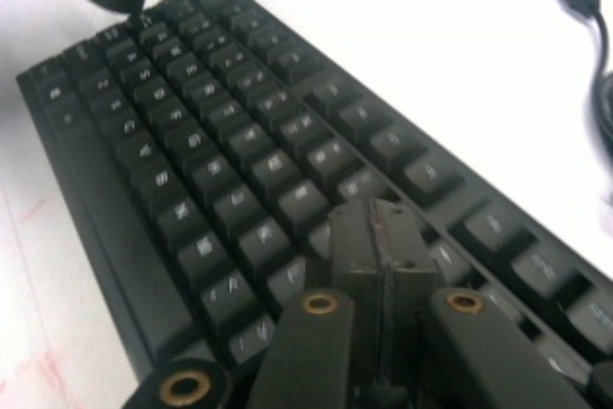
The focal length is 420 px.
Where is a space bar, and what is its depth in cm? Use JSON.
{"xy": [160, 314], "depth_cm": 13.2}
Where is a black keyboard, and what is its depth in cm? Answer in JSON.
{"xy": [215, 135], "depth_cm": 17.4}
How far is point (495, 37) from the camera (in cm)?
21.5
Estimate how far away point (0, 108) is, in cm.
23.1
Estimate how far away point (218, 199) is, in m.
0.152
